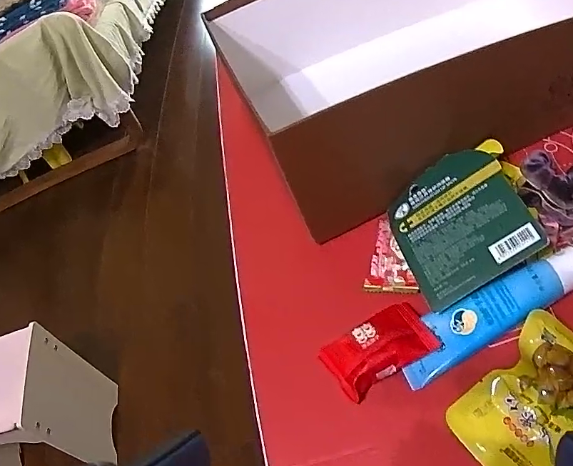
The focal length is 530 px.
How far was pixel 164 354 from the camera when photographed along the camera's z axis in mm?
1201

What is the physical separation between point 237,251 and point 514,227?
224 mm

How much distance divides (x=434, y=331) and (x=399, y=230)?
0.262ft

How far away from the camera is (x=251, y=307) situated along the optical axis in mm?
404

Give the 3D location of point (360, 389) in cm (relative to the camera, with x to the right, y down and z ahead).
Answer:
(4.6, 9.9, 32.5)

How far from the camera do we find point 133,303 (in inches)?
52.37

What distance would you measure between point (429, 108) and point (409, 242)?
0.310ft

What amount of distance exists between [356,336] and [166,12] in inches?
100.94

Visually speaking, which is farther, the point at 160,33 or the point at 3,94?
the point at 160,33

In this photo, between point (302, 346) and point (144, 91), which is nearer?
point (302, 346)

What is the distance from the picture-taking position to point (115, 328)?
1300 millimetres

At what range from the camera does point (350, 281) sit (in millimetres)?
388

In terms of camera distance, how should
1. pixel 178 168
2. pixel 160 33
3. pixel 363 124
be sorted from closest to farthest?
pixel 363 124, pixel 178 168, pixel 160 33

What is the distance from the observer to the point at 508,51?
335 millimetres

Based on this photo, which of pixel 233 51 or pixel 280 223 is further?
pixel 233 51

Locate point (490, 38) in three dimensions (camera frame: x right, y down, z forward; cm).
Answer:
(20.8, -21.6, 51.5)

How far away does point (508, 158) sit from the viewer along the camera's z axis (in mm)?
412

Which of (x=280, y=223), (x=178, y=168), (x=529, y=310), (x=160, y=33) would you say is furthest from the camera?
(x=160, y=33)

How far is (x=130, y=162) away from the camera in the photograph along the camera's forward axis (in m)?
1.719

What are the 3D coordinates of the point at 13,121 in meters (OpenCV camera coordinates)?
(-0.894, -0.380, 1.540)

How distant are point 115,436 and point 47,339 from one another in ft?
0.961

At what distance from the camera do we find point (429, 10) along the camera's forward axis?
560mm

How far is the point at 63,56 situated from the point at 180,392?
101.3cm
